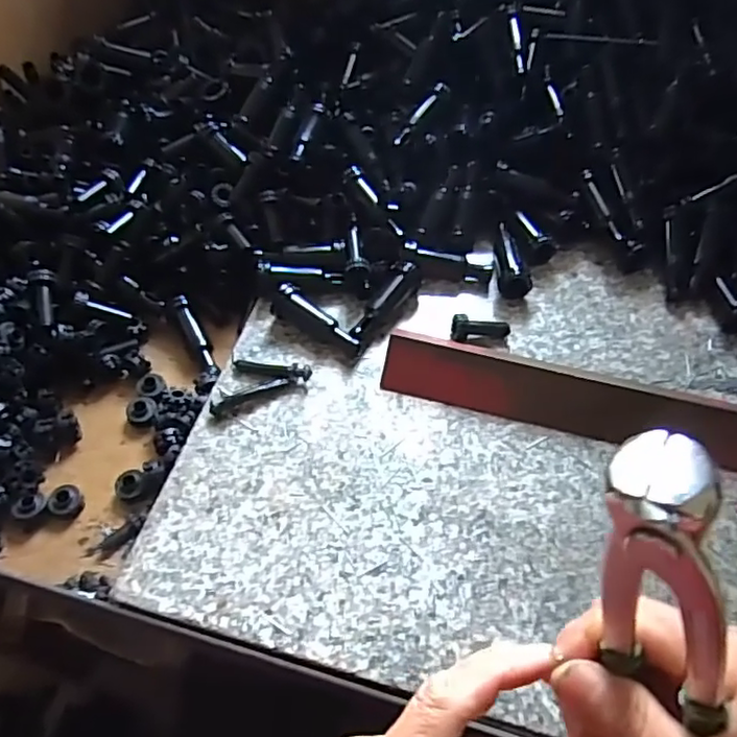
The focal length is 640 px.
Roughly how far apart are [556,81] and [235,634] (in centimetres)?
45.5

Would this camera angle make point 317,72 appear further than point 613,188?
Yes

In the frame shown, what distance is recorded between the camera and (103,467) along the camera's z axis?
0.397 meters

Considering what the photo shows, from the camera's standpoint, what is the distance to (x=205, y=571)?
34.1 cm

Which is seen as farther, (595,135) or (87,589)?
(595,135)

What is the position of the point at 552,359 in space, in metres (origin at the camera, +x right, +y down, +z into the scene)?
(0.125, -0.006, 0.430)

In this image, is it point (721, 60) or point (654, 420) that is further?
point (721, 60)

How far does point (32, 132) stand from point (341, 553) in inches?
16.23

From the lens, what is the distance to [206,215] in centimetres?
45.8

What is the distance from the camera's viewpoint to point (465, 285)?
46.9 centimetres

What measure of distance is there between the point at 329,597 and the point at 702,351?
0.303 m

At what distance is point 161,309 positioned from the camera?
46.0 centimetres

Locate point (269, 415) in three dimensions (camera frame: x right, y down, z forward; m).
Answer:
(-0.062, 0.030, 0.397)

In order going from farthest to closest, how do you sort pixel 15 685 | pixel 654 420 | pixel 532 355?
pixel 15 685 → pixel 532 355 → pixel 654 420

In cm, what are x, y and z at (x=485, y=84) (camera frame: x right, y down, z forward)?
(9.3, -22.4, 50.2)

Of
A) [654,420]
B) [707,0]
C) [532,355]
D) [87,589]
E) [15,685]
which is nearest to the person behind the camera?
[87,589]

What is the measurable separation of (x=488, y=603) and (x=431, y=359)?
0.488 ft

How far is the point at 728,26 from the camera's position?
46.9 centimetres

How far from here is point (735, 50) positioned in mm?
471

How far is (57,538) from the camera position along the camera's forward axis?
376 mm

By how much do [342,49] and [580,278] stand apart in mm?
279

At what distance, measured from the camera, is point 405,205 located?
472 mm

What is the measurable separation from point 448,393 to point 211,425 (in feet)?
0.492
